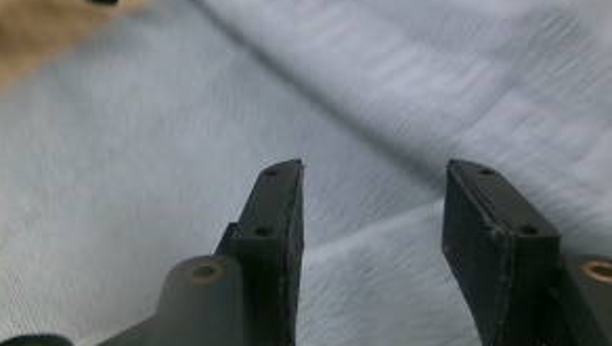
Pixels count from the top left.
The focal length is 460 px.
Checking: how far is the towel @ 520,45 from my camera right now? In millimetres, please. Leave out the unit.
226
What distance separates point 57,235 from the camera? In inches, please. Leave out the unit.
8.7
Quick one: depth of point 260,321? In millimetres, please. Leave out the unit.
76
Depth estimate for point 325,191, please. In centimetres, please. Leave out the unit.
20.5
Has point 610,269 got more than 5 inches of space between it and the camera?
No.
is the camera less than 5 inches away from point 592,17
No.
